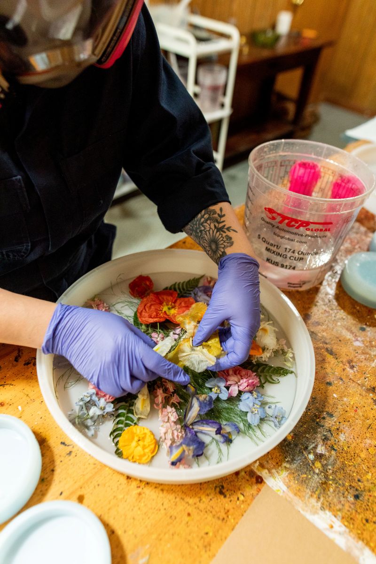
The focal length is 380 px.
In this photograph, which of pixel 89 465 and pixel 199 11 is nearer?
pixel 89 465

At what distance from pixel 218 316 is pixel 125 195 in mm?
2038

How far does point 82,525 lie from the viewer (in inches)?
19.9

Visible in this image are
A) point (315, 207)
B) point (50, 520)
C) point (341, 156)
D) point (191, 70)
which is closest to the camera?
point (50, 520)

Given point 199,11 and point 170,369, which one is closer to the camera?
point 170,369

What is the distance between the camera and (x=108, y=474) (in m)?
0.57

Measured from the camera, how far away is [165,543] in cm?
52

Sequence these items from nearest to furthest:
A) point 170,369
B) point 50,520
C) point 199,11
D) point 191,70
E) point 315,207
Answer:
point 50,520
point 170,369
point 315,207
point 191,70
point 199,11

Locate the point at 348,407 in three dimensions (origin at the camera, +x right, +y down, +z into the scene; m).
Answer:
(0.30, 0.24, 0.71)

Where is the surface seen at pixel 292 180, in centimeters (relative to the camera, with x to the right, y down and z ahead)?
(27, -27, 99)

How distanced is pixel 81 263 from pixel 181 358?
420 millimetres

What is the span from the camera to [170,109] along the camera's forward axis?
81cm

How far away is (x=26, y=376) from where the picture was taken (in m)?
0.69

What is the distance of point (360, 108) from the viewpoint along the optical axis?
4168 mm

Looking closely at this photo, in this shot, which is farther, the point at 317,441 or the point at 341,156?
the point at 341,156

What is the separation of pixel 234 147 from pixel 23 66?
2.72 m

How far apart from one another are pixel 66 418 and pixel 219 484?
260 mm

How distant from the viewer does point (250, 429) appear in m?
0.64

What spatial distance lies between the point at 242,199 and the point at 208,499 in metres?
2.34

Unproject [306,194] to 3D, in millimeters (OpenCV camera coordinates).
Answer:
(312, -231, 989)

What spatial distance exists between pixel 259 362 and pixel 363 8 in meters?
4.40

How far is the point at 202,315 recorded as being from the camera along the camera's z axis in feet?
2.59

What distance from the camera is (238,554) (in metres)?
0.52
